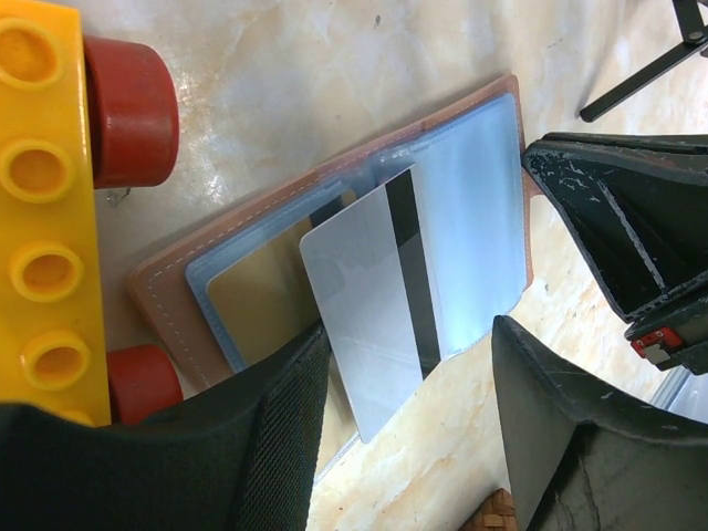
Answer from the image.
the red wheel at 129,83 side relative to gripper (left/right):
Left
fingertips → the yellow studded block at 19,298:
3.9 inches
